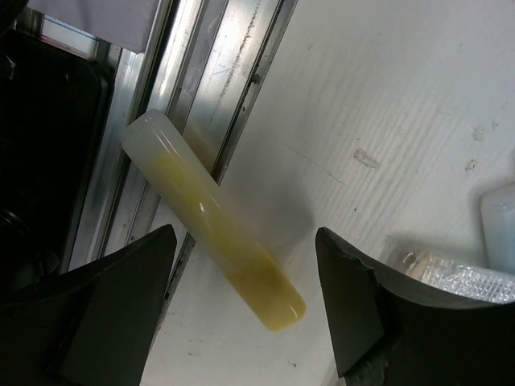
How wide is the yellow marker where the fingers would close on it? About 2.0cm, judging by the image.
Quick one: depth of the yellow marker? It's roughly 13.5cm from the lens.
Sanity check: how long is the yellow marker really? 11.5cm, roughly.
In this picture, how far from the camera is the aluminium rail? The camera is 12.6cm from the aluminium rail.
